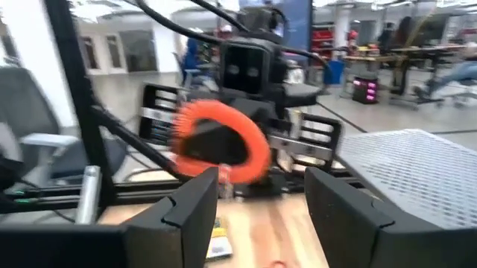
Q1. To center the orange coil seen at (211,110) on the gripper's axis, what sideways and vertical motion is required? I need it in inches.
A1. left: 1.0 in; up: 0.9 in

Q2. Does the TCP fall short of the orange coil seen at (211,110) after 0.8 in along its heading? True or false?
A2. true

